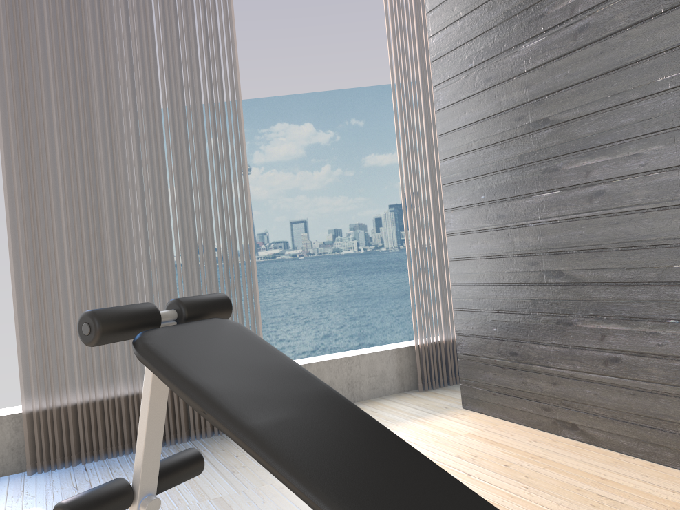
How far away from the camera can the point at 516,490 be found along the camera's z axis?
6.62 ft

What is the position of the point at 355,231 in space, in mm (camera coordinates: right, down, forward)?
(820, -1241, 32341)

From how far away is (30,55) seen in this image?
2737mm

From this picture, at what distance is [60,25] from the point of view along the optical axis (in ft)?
9.08

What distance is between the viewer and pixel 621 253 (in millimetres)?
2200

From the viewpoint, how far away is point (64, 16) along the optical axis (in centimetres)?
278

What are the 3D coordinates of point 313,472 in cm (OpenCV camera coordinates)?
(-5, 40, 114)

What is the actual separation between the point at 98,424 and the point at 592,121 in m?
2.44

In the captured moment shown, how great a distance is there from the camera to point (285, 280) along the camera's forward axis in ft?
107

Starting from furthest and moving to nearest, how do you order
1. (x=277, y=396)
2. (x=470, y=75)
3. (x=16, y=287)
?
(x=470, y=75), (x=16, y=287), (x=277, y=396)

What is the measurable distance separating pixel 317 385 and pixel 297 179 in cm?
3146

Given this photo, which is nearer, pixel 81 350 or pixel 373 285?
pixel 81 350

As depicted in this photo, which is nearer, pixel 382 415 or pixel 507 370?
pixel 507 370

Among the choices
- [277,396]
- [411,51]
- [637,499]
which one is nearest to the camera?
[277,396]

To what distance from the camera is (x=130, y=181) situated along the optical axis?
287 cm

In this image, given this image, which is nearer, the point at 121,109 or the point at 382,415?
the point at 121,109

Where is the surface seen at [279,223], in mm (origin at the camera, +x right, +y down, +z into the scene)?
(-3253, -1691, 32575)

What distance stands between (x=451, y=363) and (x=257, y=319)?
1.26 m

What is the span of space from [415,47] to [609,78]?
5.43 feet

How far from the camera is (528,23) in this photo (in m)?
2.51

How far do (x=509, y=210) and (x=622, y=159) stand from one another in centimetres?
60

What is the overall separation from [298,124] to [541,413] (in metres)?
31.0

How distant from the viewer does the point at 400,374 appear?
3578 mm
